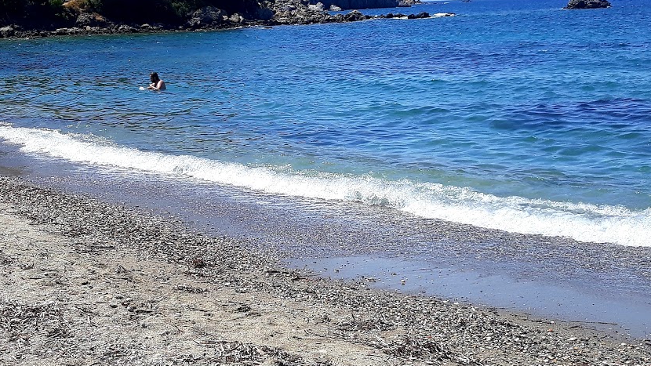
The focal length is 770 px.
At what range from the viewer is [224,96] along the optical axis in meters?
26.4

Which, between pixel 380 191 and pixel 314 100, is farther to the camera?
pixel 314 100

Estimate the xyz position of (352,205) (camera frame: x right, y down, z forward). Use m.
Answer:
(0.40, 0.34, 11.78)

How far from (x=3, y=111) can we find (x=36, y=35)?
1681 inches

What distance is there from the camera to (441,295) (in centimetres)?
819

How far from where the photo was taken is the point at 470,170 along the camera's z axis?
46.1 feet

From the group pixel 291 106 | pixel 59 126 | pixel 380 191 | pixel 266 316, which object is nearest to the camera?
pixel 266 316

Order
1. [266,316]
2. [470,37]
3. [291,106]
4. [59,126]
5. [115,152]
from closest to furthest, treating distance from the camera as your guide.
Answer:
[266,316], [115,152], [59,126], [291,106], [470,37]

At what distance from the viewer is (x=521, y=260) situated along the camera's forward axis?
30.4ft

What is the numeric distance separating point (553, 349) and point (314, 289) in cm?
246

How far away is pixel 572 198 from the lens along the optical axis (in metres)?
11.9

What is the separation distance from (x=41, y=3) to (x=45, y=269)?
65.2 m

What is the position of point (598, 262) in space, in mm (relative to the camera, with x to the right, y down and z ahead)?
(3143, 904, 9202)

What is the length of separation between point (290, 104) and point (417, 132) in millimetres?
6764

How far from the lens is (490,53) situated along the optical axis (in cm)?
4401

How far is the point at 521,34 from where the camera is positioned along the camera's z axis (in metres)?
61.1

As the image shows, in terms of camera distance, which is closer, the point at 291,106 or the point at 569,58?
the point at 291,106

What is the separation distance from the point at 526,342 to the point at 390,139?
431 inches

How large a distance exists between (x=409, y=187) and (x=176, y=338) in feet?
22.9

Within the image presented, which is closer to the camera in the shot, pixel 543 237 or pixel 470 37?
pixel 543 237

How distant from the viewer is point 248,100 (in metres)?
25.0

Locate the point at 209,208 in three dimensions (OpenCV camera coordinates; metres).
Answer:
(-1.76, 0.38, 11.56)

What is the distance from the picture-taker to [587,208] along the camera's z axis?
11278 millimetres
